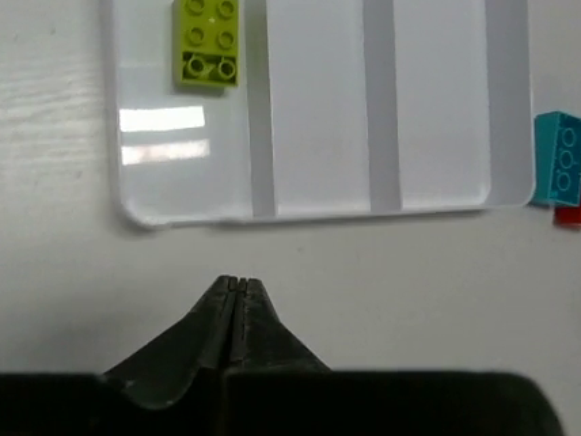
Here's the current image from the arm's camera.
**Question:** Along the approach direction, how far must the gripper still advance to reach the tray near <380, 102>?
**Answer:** around 19.5 centimeters

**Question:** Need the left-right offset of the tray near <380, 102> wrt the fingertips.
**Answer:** right: 8.2 centimeters

